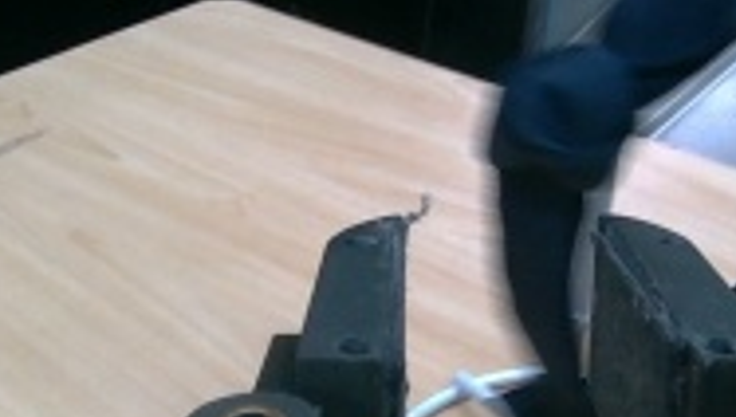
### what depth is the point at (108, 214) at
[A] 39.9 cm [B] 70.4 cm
A

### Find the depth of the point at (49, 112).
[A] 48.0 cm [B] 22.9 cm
A

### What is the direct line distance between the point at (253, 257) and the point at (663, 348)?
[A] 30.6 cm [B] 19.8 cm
A

